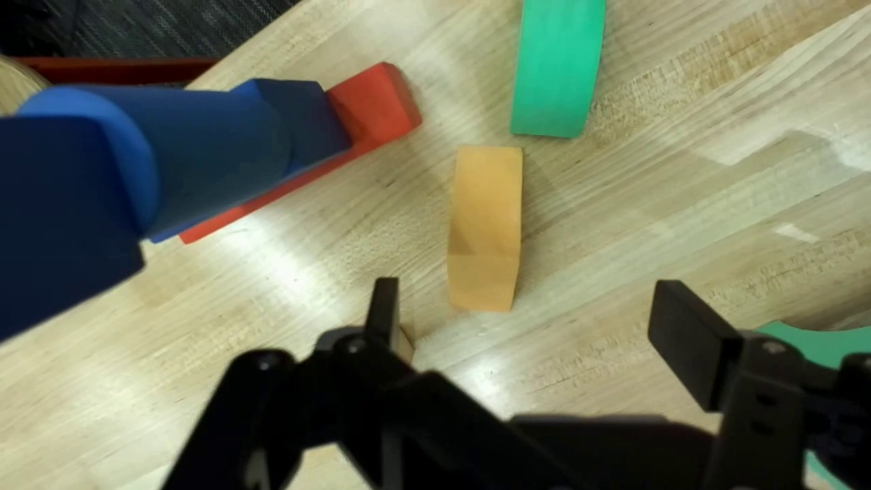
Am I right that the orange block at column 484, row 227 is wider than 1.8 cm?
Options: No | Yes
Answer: Yes
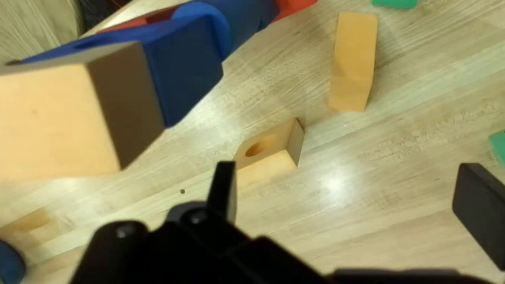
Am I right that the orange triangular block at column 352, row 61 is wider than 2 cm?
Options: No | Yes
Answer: Yes
